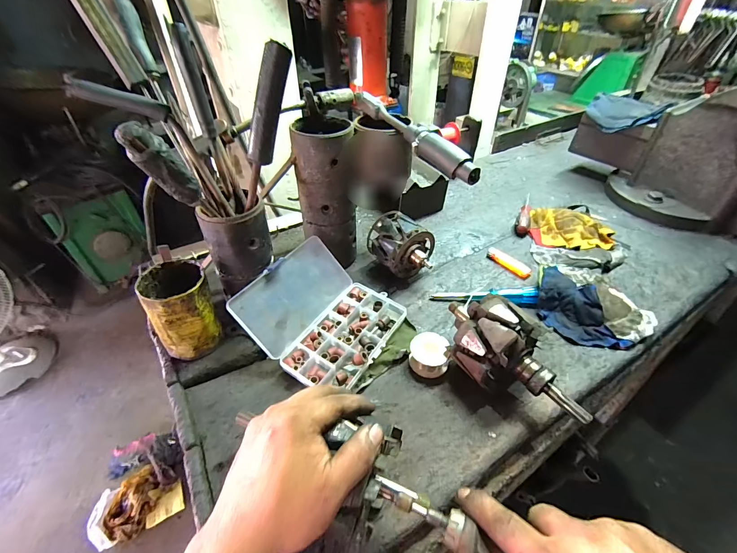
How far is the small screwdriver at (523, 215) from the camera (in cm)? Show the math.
Opposite edges: (527, 194), (523, 237)
Real size across the view ≈ 9.0 cm
Size in the image = √((527 − 523)² + (237 − 194)²) = 43 px
Focal length ≈ 340 px
Distance = focal length × real size / size in the image = 340 × 9.0 / 43 = 71.2 cm
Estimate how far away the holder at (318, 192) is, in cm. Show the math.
Opposite edges: (338, 118), (343, 267)
Real size across the view ≈ 23.6 cm
Size in the image = √((343 − 338)² + (267 − 118)²) = 149 px
Distance = focal length × real size / size in the image = 340 × 23.6 / 149 = 53.9 cm
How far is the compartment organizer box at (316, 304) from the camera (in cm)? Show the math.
Opposite edges: (248, 284), (370, 382)
Real size across the view ≈ 21.6 cm
Size in the image = √((370 − 248)² + (382 − 284)²) = 156 px
Distance = focal length × real size / size in the image = 340 × 21.6 / 156 = 47.1 cm
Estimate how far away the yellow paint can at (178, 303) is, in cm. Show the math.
Opposite edges: (158, 263), (203, 356)
Real size across the view ≈ 13.4 cm
Size in the image = √((203 − 158)² + (356 − 263)²) = 103 px
Distance = focal length × real size / size in the image = 340 × 13.4 / 103 = 44.2 cm
